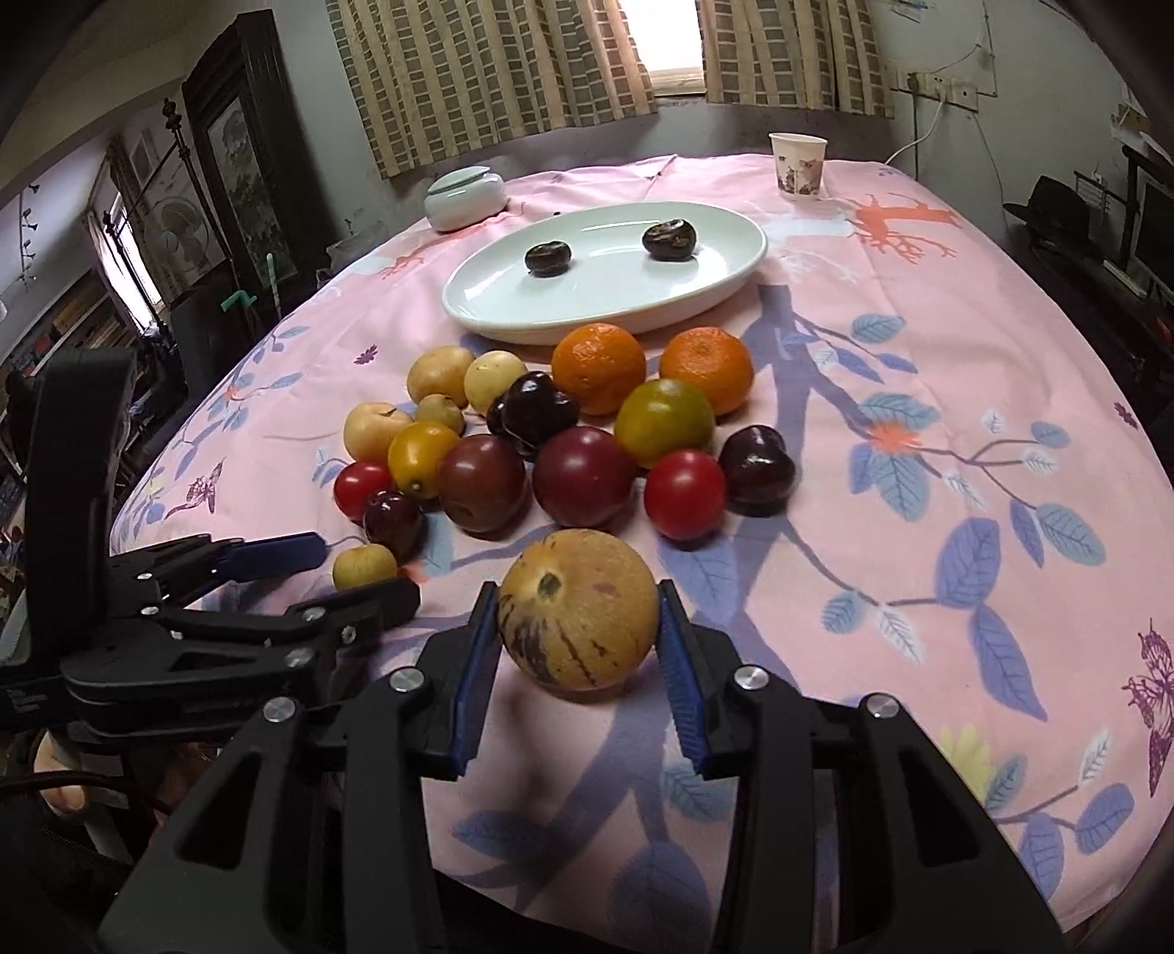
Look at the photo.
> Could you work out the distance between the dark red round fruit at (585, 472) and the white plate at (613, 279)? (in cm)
Around 22.8 centimetres.
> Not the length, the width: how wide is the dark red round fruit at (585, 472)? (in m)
Roughly 0.038 metres.
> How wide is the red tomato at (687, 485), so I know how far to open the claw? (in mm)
Something like 29 millimetres.
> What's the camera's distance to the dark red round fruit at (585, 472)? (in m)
0.164 metres, roughly.
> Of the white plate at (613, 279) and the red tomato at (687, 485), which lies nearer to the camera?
The red tomato, it seems.
